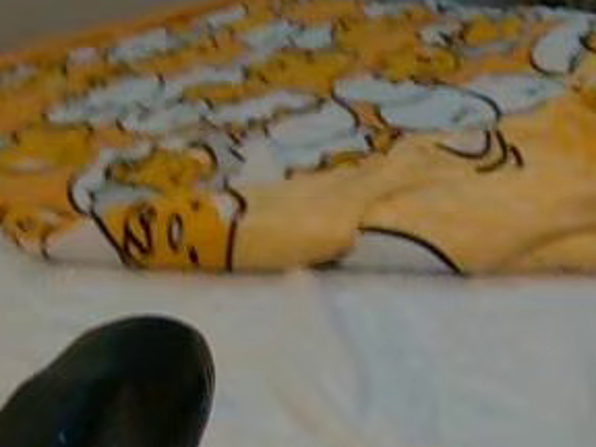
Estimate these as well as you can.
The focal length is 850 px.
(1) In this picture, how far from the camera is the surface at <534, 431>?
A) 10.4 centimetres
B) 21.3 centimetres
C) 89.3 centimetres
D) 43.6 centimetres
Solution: D) 43.6 centimetres
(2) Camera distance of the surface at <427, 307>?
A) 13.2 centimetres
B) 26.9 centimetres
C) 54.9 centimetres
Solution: C) 54.9 centimetres
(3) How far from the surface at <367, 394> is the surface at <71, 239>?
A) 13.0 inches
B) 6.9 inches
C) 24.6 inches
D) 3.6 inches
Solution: A) 13.0 inches
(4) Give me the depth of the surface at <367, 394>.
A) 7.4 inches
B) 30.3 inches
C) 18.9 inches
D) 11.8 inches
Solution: C) 18.9 inches
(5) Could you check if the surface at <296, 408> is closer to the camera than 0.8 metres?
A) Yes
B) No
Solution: A) Yes
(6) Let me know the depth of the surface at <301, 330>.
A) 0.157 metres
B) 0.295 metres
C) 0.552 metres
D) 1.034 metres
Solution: C) 0.552 metres
